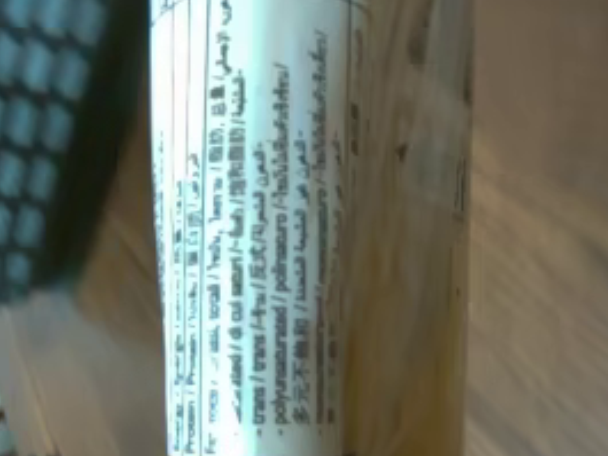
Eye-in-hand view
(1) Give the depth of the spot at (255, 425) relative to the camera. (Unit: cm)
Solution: 6.7 centimeters
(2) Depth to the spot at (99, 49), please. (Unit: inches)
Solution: 18.9 inches
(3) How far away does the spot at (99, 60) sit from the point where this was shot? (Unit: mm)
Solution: 483 millimeters
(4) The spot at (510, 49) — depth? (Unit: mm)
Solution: 276 millimeters
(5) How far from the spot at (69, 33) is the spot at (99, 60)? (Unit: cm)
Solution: 2.6 centimeters
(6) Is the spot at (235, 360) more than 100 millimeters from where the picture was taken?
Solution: No
